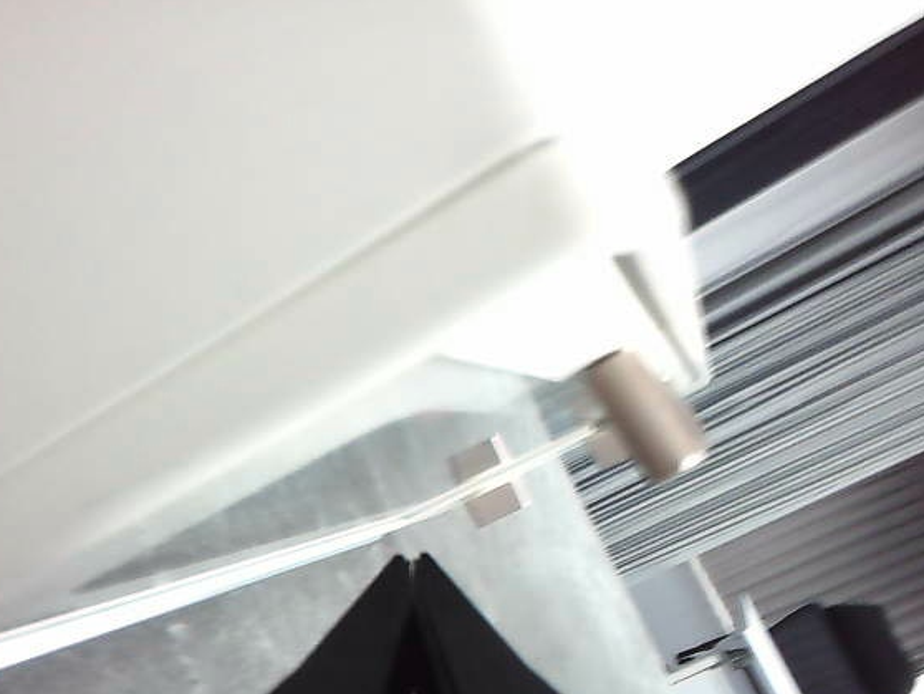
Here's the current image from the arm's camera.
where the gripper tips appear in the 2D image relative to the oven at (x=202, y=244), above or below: Below
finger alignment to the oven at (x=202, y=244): Left by 26 mm, up by 56 mm
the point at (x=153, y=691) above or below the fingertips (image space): Below
